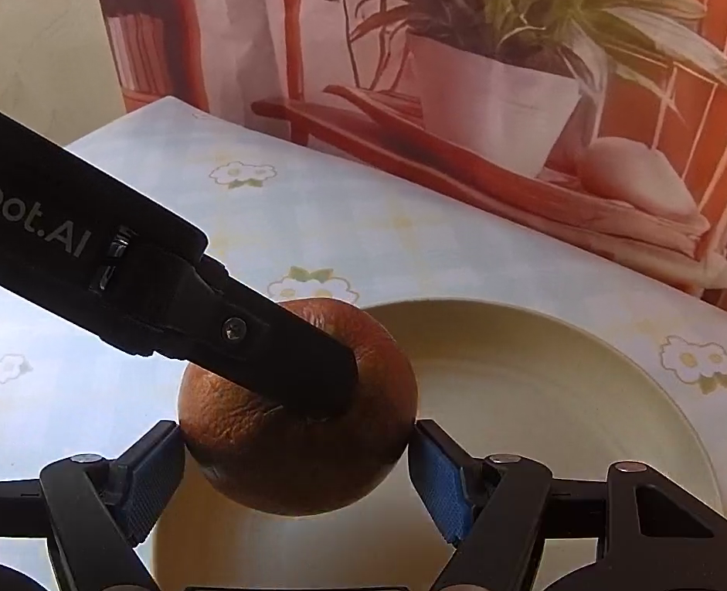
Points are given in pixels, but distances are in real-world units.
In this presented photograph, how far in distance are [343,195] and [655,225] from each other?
221 mm

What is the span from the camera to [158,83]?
612 millimetres

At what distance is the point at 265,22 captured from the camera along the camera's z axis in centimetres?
48.9

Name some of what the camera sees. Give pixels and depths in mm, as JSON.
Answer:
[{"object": "orange", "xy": [315, 465], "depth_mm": 119}]

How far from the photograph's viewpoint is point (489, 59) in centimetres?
37.9

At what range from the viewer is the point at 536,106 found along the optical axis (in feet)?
1.234

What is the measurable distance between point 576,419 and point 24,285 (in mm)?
208

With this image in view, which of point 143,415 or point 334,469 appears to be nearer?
point 334,469

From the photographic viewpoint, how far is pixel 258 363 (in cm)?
10.5

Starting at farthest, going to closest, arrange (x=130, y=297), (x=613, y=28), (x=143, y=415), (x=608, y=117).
(x=608, y=117), (x=613, y=28), (x=143, y=415), (x=130, y=297)

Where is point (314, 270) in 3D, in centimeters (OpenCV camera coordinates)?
(-2.6, -1.3, 30.7)

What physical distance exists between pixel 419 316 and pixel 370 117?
297mm

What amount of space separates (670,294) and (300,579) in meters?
0.249

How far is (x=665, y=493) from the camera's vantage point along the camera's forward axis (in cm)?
8.0

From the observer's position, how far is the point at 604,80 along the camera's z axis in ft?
1.108

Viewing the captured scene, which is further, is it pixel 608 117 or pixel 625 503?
pixel 608 117

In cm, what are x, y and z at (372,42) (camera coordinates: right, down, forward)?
(1.1, -20.4, 43.6)

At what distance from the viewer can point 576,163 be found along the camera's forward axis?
1.250 ft
